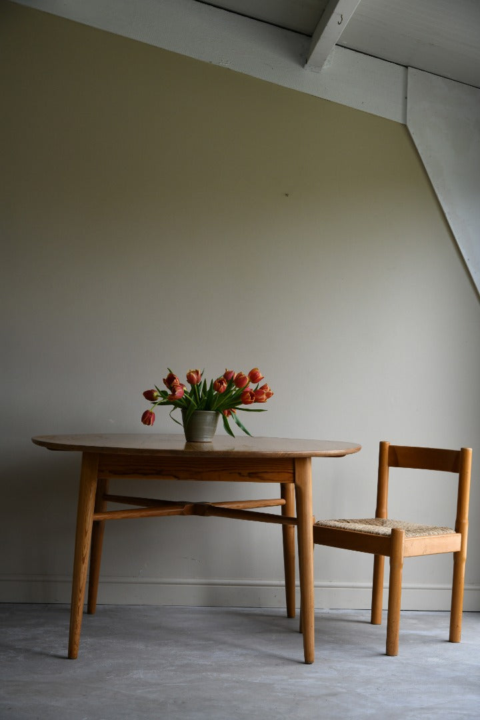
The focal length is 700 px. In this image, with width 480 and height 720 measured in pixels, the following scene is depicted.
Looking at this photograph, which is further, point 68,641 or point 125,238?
point 125,238

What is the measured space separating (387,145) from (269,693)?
8.12 ft

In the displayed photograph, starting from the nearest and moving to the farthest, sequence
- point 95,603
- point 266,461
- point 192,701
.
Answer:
point 192,701 → point 266,461 → point 95,603

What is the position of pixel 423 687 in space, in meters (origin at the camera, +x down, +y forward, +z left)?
(1.00, 2.16, -0.56)

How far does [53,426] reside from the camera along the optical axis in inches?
123

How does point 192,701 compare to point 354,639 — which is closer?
point 192,701

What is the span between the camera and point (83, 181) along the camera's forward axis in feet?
10.6

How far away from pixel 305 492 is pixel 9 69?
7.78 feet

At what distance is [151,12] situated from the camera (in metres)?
3.32

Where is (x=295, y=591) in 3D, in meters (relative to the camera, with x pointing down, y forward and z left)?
(1.02, 3.10, -0.25)

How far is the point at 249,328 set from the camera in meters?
3.24

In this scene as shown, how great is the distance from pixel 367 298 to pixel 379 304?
0.22 feet

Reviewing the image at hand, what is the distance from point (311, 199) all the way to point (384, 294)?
0.57 meters

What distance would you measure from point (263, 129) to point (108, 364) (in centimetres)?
132

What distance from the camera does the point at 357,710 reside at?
76.7 inches

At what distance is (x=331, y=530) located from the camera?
8.52ft

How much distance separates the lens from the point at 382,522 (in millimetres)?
2807

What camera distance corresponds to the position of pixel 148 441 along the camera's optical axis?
96.7 inches

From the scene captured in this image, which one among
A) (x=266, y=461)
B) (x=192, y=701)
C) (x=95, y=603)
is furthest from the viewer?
(x=95, y=603)

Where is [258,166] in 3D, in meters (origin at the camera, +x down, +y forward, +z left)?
(-0.91, 3.31, -0.09)

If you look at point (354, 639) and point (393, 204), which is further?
point (393, 204)

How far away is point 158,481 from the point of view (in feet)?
10.4

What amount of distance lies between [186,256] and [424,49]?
1446mm
